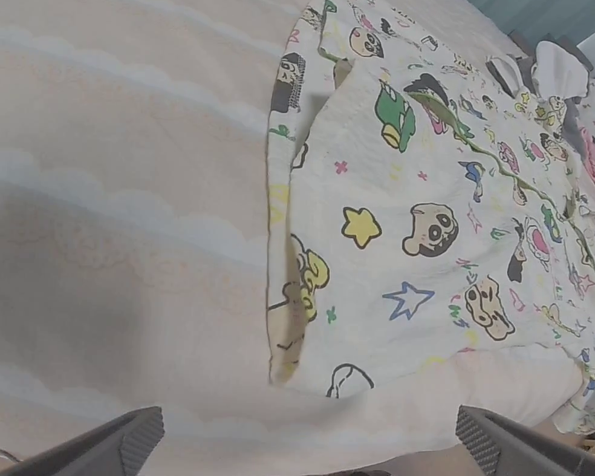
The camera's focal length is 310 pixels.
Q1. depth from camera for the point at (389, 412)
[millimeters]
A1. About 143 millimetres.

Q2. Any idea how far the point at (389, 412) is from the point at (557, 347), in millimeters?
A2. roughly 216 millimetres

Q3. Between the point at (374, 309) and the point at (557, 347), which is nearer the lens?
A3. The point at (374, 309) is closer to the camera.

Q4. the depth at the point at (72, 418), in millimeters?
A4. Around 89 millimetres.

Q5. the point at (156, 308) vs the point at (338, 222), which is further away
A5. The point at (338, 222) is more distant.

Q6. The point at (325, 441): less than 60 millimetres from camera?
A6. no

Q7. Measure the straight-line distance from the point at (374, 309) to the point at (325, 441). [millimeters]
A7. About 70 millimetres.

